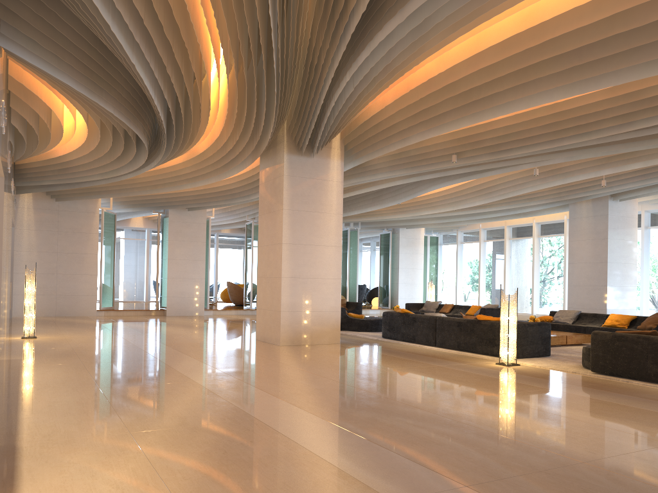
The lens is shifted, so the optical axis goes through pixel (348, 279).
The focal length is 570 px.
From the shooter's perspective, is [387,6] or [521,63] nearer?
[387,6]

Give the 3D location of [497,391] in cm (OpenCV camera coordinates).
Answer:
(163, 123, 623)

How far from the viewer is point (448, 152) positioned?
10.8 meters

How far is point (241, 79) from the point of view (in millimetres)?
10050

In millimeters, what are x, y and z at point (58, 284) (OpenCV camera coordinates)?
(-8872, 143, 17399)

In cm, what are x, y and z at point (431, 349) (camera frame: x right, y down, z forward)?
(150, 127, 1031)

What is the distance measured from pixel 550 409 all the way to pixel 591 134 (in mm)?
5366

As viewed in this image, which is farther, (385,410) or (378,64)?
(378,64)

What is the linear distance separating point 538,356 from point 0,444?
25.2ft

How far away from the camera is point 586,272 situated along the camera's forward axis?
15.5 m

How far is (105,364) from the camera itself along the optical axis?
25.2 feet

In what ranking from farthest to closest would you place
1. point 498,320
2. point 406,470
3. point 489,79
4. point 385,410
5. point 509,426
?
point 498,320
point 489,79
point 385,410
point 509,426
point 406,470

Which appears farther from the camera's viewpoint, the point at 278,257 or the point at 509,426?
the point at 278,257

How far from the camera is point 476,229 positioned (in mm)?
23045

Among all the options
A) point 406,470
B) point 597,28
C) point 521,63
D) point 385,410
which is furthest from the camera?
point 521,63

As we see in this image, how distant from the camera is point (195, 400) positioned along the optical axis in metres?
5.43

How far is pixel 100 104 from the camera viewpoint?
25.3ft

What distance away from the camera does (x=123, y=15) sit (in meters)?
5.30

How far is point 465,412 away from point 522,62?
4212mm

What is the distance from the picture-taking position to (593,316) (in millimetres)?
13436

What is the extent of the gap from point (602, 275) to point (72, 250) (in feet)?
50.8

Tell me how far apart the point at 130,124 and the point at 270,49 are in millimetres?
2583

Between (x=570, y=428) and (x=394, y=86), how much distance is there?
17.9ft
